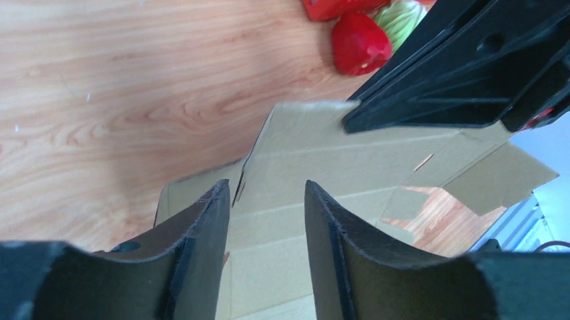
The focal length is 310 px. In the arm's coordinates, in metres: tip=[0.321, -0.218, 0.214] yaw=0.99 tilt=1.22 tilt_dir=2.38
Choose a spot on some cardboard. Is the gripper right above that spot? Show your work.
Cardboard: at (364, 165)
Spot straight below the gripper: (179, 214)
Error right in the image ~ 0.096 m
Error up in the image ~ 0.028 m
Image right, in the arm's axes = (cos(yaw), sin(yaw)) = (cos(0.99), sin(0.99)) = (0.549, 0.836)
Image up, in the arm's axes = (-sin(yaw), cos(yaw)) = (-0.836, 0.549)
Move = error right * image right + error up * image up = 0.096 * (0.549, 0.836) + 0.028 * (-0.836, 0.549) = (0.029, 0.096) m
Target = tip + move = (0.321, -0.218) + (0.029, 0.096) = (0.350, -0.122) m
Length of the move = sqrt(0.029**2 + 0.096**2) = 0.100 m
Lined up (within 0.02 m)? 0.100 >= 0.02, so no
